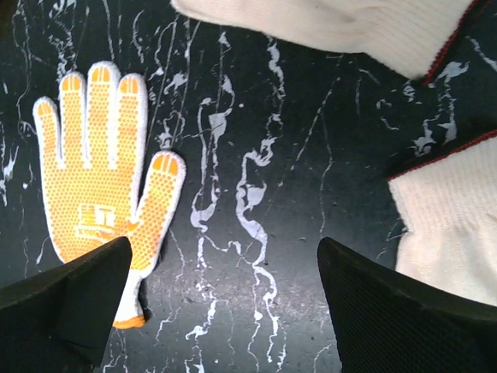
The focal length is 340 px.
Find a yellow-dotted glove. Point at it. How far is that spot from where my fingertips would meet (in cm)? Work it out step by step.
Where the fingertips would meet: at (224, 244), depth ≈ 14.9 cm
Yellow-dotted glove: at (91, 153), depth ≈ 29.3 cm
Ahead = object depth − fingertip depth = 29.3 − 14.9 = 14.4 cm
Right of the fingertips ≈ -11.9 cm
Down from the fingertips ≈ -6.1 cm
Total distance = √(ahead² + right² + down²) = √(14.4² + (-11.9)² + (-6.1)²) = 19.7 cm
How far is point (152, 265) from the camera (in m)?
0.284
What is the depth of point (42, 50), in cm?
30.3
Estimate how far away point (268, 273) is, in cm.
26.4
